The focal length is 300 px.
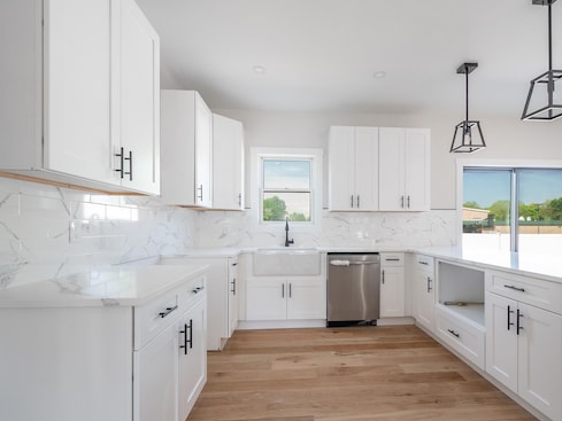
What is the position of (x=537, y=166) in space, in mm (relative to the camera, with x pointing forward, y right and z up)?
(3848, 3553, 603)

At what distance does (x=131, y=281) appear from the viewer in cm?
150

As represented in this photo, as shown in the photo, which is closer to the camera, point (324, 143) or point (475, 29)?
point (475, 29)

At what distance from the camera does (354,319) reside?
3.27 metres

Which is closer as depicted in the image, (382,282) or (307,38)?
(307,38)

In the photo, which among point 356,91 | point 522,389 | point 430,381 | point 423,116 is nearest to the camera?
point 522,389

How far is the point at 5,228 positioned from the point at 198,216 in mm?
2568

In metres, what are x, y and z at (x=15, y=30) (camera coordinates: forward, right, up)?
(1.13, -0.86, 0.59)

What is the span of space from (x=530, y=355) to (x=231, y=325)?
2371mm

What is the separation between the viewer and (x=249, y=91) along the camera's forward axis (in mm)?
3406

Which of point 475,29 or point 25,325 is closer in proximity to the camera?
point 25,325

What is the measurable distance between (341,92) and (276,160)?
1.22 m

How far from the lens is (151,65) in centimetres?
192

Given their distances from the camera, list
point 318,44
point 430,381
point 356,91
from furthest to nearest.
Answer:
point 356,91 → point 318,44 → point 430,381

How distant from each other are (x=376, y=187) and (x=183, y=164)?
2.16 meters

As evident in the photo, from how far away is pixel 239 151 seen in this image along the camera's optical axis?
3.53m

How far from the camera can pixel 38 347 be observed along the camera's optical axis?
3.84ft

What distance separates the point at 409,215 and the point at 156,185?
314 centimetres

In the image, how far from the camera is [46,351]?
1.17 metres

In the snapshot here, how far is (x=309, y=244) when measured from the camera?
392 centimetres

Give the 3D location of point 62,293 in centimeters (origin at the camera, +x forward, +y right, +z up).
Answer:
(125, -83, -32)

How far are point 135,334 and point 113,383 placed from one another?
19 centimetres

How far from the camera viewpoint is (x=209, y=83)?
3.26 m
